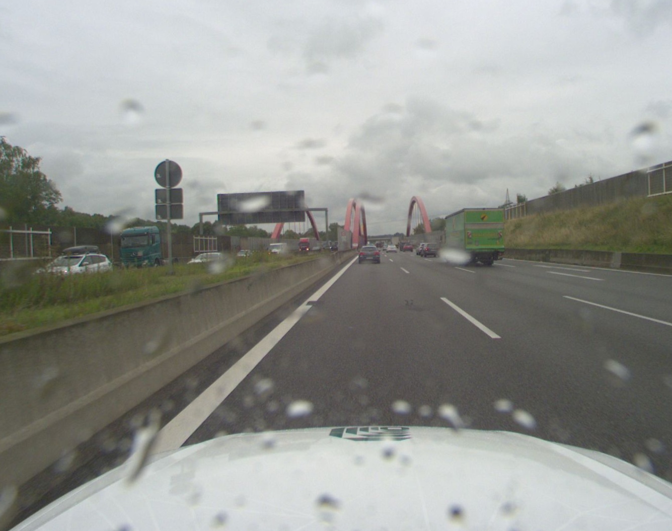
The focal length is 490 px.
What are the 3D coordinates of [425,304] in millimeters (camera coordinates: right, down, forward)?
(2289, 959, 12244)

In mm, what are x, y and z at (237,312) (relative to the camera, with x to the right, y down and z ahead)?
(-1725, 821, 8869)

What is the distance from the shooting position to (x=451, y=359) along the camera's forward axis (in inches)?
253

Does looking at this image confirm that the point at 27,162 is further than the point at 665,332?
Yes

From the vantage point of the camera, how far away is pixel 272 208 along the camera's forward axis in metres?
77.9

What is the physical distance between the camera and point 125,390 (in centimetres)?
475

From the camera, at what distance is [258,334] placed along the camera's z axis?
28.2ft

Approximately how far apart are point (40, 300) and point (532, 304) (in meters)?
9.99

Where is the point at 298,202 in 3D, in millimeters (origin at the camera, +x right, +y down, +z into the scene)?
(-5744, -10059, 77840)

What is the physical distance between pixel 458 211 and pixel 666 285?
17641mm

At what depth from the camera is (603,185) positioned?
45.8 meters

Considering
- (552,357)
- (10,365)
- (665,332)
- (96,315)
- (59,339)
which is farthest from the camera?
(665,332)

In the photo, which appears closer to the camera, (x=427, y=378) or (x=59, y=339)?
(x=59, y=339)

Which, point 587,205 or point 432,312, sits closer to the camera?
point 432,312

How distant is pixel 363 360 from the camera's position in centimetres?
648

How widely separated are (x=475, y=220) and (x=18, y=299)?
89.6ft

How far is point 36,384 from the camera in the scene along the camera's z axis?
12.0ft

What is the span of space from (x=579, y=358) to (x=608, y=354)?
20.2 inches

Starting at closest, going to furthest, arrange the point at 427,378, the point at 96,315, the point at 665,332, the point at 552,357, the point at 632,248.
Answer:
the point at 96,315 → the point at 427,378 → the point at 552,357 → the point at 665,332 → the point at 632,248

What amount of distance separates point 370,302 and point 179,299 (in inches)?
283

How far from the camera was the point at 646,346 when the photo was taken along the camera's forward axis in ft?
22.7

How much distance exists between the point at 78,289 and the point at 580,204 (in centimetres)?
5379

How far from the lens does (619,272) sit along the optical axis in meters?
23.7
